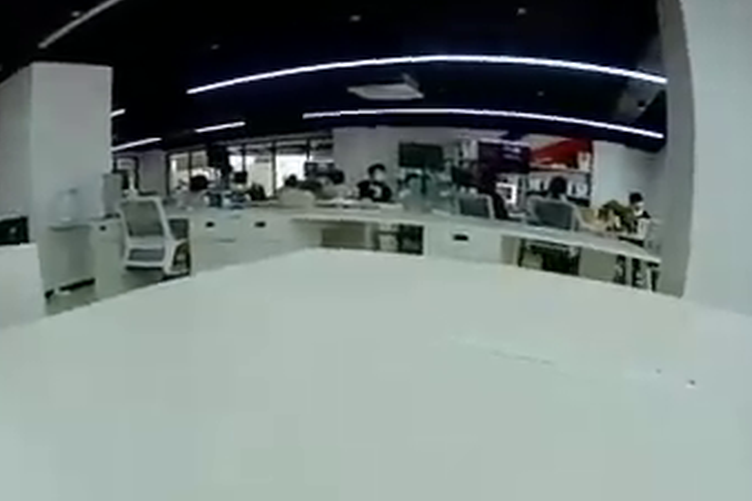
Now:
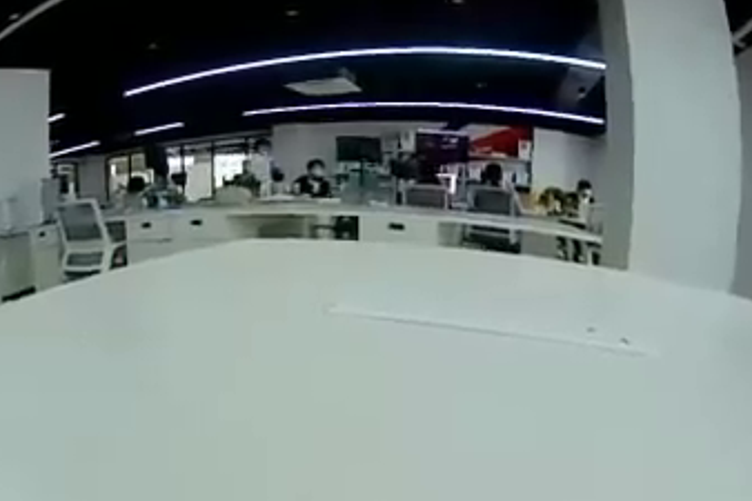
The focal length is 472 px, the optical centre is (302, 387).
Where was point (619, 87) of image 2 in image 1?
[680, 103]
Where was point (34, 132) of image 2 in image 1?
[96, 126]
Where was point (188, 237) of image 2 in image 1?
[251, 238]
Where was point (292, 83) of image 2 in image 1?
[354, 87]
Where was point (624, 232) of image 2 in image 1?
[682, 256]
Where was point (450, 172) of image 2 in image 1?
[510, 182]
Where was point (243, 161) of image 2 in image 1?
[305, 162]
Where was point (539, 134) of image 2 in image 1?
[599, 147]
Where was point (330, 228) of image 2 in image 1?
[392, 235]
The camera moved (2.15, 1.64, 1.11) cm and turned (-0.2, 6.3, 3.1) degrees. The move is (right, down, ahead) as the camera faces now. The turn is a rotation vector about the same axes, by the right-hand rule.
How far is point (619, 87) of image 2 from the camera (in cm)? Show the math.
Match in image 1: (680, 103)
Lens distortion: too large to triangulate
Depth ~ 176.5 cm
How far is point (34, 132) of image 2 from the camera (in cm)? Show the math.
Match in image 1: (96, 126)
Lens distortion: too large to triangulate
Depth ~ 370.7 cm
